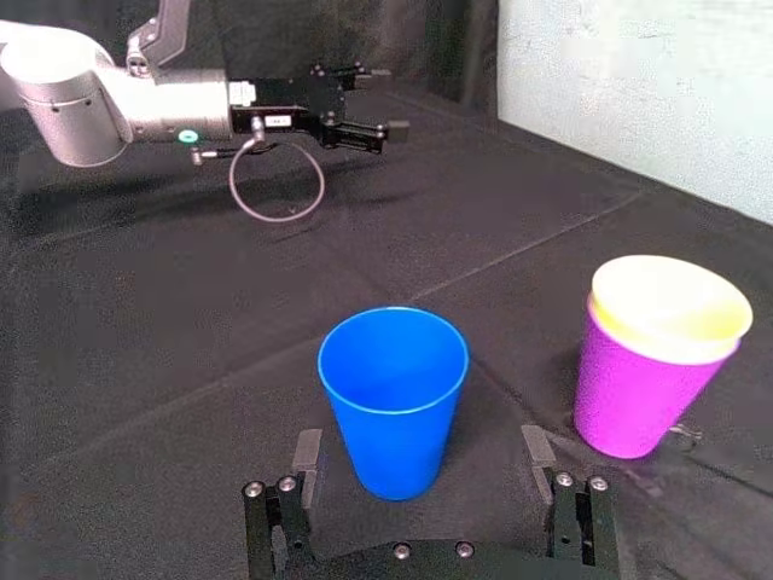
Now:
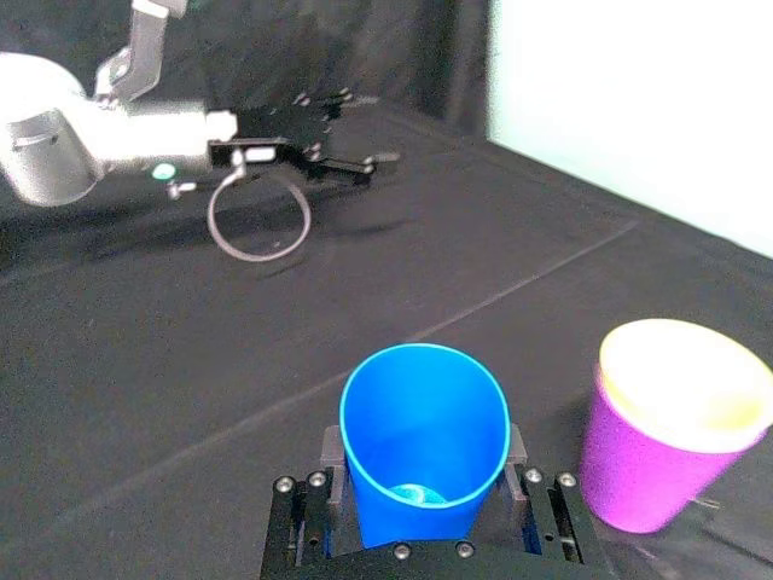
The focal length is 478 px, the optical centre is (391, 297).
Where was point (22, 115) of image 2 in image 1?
[59, 77]
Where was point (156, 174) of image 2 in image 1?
[181, 137]
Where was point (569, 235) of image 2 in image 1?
[575, 204]
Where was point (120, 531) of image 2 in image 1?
[149, 449]
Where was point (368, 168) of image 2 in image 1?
[381, 134]
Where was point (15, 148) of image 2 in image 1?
[53, 108]
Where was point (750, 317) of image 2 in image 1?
[749, 277]
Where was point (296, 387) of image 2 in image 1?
[310, 333]
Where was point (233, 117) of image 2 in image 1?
[252, 87]
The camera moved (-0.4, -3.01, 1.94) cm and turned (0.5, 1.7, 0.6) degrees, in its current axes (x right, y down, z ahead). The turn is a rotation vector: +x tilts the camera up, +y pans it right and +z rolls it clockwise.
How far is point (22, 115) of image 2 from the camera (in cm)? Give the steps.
Match in image 1: (59, 77)
Lens distortion: small
Corrected for the turn = (59, 77) rotated by (-0.5, -1.7, -0.6) degrees = (37, 81)
Disparity in y = 81 − 115 = -34 px
Pixels from centre = 81 − 297 = -216 px
Depth = (focal length × move down − pixels from centre × move ahead) / disparity = (478 × (-3.01) − (-216) × 1.94) / (-34) = (-1438.78 − (-419.04)) / (-34) = -1019.74 / (-34) = 30.0 cm
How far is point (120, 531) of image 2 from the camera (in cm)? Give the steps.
Match in image 1: (149, 449)
Lens distortion: small
Corrected for the turn = (149, 449) rotated by (-0.5, -1.7, -0.6) degrees = (132, 459)
Disparity in y = 459 − 531 = -72 px
Pixels from centre = 459 − 297 = 162 px
Depth = (focal length × move down − pixels from centre × move ahead) / disparity = (478 × (-3.01) − 162 × 1.94) / (-72) = (-1438.78 − 314.28) / (-72) = -1753.06 / (-72) = 24.3 cm
